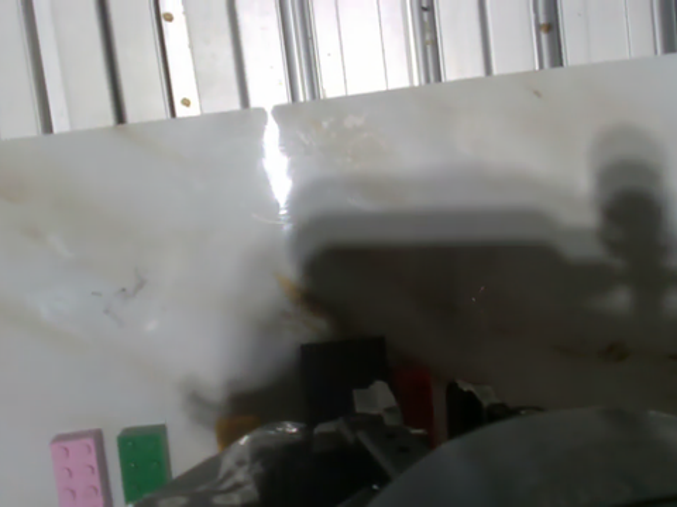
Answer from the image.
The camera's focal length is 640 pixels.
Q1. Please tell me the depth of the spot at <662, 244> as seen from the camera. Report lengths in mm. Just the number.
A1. 246

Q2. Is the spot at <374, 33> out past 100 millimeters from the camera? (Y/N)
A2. Y

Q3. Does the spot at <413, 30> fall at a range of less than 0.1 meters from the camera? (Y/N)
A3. N

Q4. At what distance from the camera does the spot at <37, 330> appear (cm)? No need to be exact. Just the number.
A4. 23

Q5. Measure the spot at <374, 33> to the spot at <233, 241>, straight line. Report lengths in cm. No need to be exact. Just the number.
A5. 9

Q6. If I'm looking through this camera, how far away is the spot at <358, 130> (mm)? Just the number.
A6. 235

